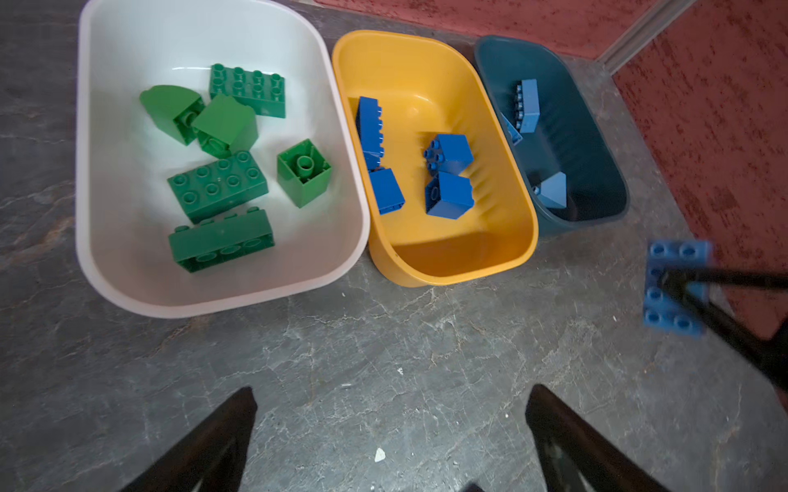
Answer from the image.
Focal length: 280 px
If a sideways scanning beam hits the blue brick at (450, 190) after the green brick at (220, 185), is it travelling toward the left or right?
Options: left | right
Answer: right
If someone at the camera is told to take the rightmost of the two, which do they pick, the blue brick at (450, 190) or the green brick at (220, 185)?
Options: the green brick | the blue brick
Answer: the blue brick
